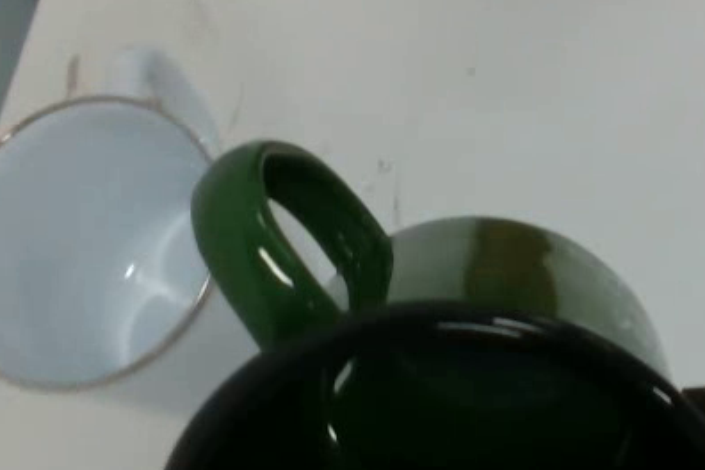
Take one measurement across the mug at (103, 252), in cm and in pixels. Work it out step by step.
True size ≈ 10.8 cm
Endpoints: (14, 127), (167, 342)
Size in the image = √((167 - 14)² + (342 - 127)²) = 264 px
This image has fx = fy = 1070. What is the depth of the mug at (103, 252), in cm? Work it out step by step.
Depth = focal length · true size / size in the image = 1070 · 10.8 / 264 = 43.8 cm
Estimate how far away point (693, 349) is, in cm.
41.2
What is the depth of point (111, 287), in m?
0.45
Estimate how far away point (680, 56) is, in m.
0.44
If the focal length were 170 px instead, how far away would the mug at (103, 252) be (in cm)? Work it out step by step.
Depth = focal length · true size / size in the image = 170 · 10.8 / 264 = 7.0 cm
